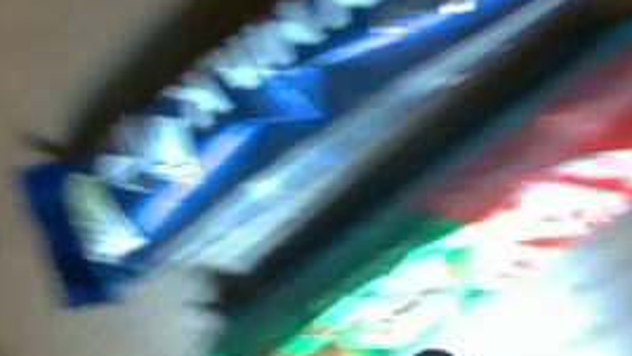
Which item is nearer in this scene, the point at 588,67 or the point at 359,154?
the point at 588,67

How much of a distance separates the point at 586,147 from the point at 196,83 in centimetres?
7.2

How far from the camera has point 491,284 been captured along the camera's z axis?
0.168m

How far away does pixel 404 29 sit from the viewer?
140 millimetres

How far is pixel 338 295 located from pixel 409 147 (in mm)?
36

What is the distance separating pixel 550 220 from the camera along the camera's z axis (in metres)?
0.159

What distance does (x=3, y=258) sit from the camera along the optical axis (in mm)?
193

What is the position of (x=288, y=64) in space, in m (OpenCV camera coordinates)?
(-0.005, -0.021, 0.144)

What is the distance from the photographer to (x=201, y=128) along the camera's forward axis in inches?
5.88

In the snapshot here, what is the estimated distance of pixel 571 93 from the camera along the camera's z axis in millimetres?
157

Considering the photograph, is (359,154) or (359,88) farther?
(359,154)

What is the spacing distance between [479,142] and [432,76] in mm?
23

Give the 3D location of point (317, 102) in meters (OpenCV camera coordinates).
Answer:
(0.000, -0.014, 0.147)

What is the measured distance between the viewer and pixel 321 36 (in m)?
0.141

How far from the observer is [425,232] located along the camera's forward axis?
0.539 feet

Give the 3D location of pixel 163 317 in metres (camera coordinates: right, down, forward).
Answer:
(-0.040, 0.037, 0.201)

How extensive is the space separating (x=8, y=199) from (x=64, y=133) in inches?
1.02

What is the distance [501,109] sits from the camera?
0.556 ft

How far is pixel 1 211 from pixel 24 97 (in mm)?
33

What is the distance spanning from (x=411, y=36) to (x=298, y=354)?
0.252 feet
